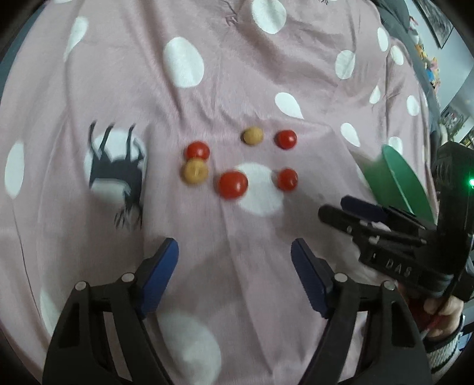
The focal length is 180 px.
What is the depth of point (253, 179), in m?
0.214
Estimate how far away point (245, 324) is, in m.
0.114
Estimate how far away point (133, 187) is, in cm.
15.4
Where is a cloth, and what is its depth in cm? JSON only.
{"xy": [186, 71], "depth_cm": 17.6}
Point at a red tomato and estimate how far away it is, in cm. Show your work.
Position in the image: (233, 183)
Edge pixels: (217, 184), (248, 184)
Size in the image = 248 - 217 = 31 px
Physical size ≈ 3.0 cm
Depth = focal length * physical size / size in the image = 180 * 3.0 / 31 = 17.4 cm
